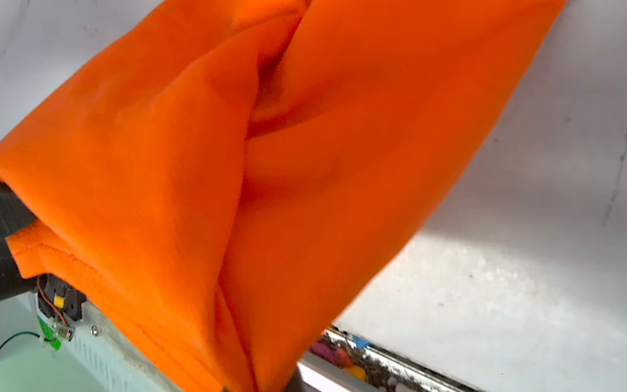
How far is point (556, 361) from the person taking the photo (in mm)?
158

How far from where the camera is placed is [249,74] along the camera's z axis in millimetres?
138

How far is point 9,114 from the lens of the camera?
1.409 ft

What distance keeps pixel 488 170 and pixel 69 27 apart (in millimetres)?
342

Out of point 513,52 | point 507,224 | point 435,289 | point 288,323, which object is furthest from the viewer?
point 435,289

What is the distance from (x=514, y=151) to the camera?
0.151 m

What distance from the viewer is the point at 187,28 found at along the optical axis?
0.608 feet

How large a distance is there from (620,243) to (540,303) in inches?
1.23

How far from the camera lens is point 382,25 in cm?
14.5

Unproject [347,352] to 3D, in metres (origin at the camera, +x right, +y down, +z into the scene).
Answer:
(0.015, 0.072, 0.216)

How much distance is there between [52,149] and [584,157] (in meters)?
0.174

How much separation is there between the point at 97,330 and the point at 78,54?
0.233 m

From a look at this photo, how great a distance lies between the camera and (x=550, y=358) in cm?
15.8

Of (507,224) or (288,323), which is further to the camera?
(507,224)

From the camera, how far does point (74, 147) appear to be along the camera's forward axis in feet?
0.407

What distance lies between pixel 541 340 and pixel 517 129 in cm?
7.0

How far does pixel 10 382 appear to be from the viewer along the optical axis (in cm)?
57.7

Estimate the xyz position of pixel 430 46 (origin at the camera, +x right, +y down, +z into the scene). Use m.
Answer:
(0.039, -0.049, 0.142)

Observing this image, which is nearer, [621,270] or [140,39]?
[621,270]

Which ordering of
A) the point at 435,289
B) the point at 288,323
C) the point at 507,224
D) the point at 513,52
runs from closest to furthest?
the point at 288,323, the point at 513,52, the point at 507,224, the point at 435,289

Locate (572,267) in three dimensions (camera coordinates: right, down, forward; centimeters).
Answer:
(8.4, 2.1, 14.9)

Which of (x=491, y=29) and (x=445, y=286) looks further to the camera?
(x=445, y=286)

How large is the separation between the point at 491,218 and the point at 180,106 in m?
0.117
